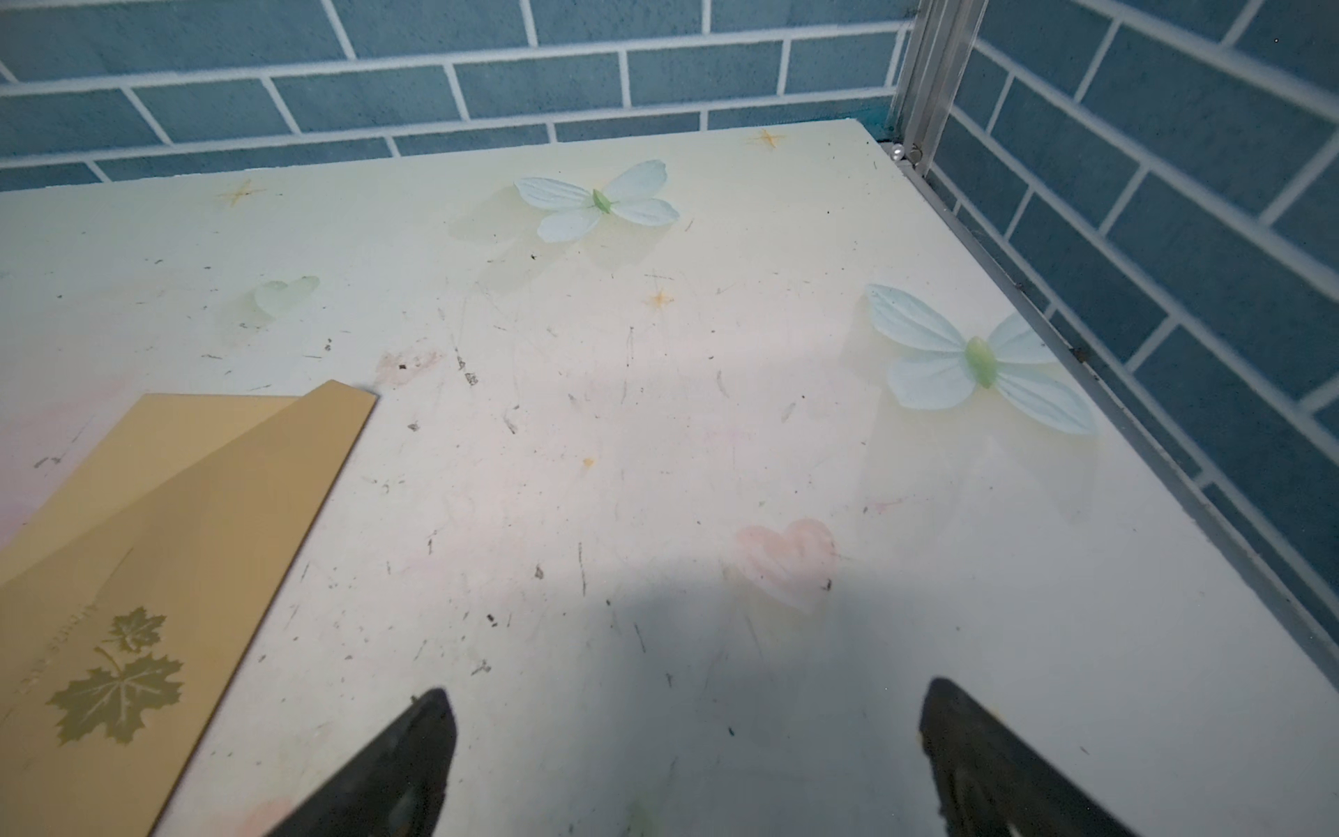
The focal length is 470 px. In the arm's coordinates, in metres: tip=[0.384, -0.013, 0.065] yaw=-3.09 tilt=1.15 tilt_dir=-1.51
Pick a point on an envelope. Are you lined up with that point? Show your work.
Envelope: pixel (146, 565)
Where the gripper would land, going straight down: (681, 751)
Error right in the image ≈ -0.174 m
Error up in the image ≈ 0.048 m
Image right, in the arm's axes = (cos(yaw), sin(yaw)) = (cos(-3.09), sin(-3.09)) = (-0.999, -0.052)
Image up, in the arm's axes = (-sin(yaw), cos(yaw)) = (0.052, -0.999)
Move = error right · image right + error up · image up = -0.174 · (-0.999, -0.052) + 0.048 · (0.052, -0.999) = (0.176, -0.039) m
Target = tip + move = (0.384, -0.013) + (0.176, -0.039) = (0.560, -0.052) m
Length of the move = √(0.176² + (-0.039)²) = 0.180 m
Lined up (within 0.02 m)? 0.180 ≥ 0.02, so no
